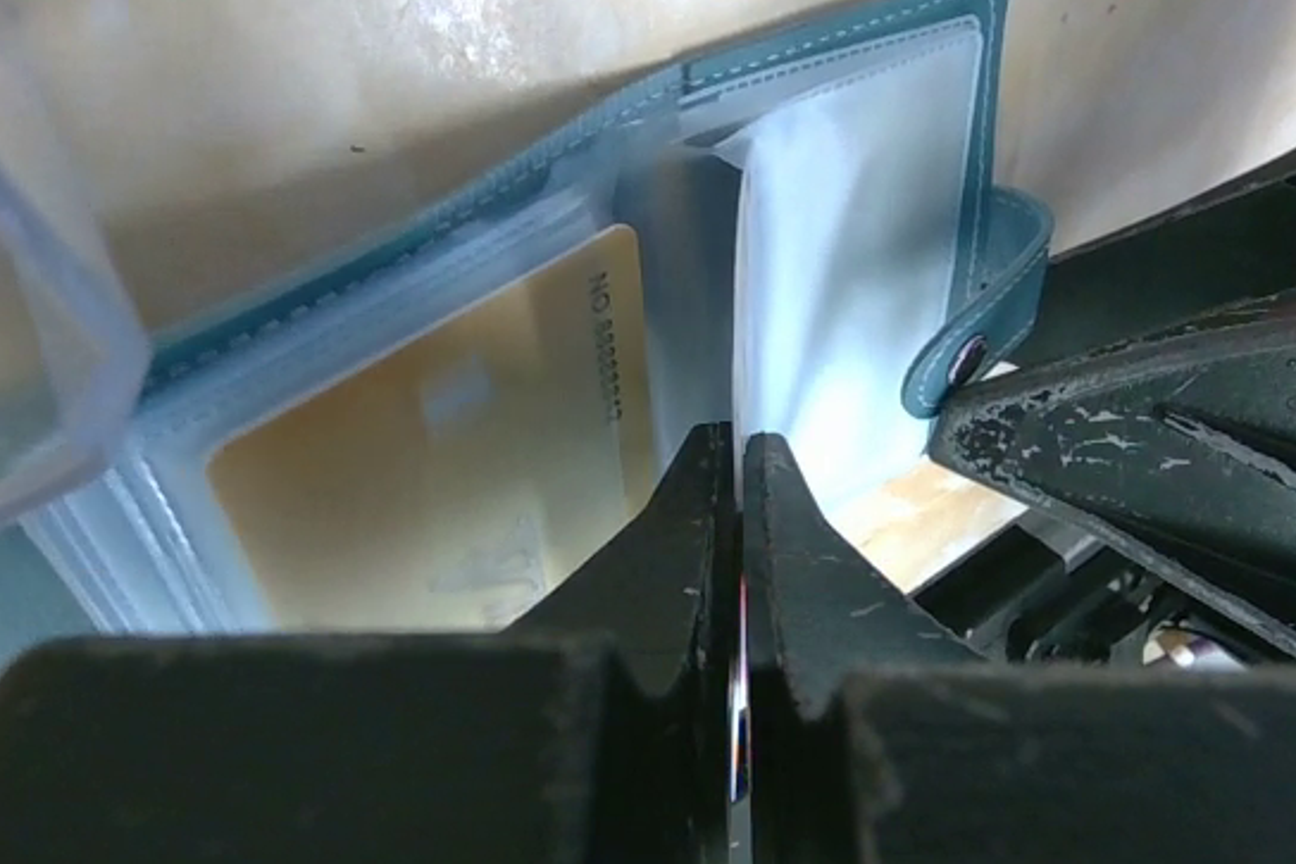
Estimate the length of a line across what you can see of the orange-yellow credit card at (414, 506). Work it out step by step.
True span ≈ 6.0 cm
Edge pixels: (262, 592), (646, 376)
Span in pixels = √((646 − 262)² + (592 − 376)²) = 441 px
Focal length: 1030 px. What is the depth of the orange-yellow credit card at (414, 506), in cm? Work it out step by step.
Distance from the camera = focal length × true span / span in pixels = 1030 × 6.0 / 441 = 14.0 cm
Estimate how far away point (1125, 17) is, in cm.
18.7
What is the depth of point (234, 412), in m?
0.12
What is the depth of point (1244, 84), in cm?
22.6
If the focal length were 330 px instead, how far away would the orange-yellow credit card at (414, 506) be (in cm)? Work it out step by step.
Distance from the camera = focal length × true span / span in pixels = 330 × 6.0 / 441 = 4.5 cm
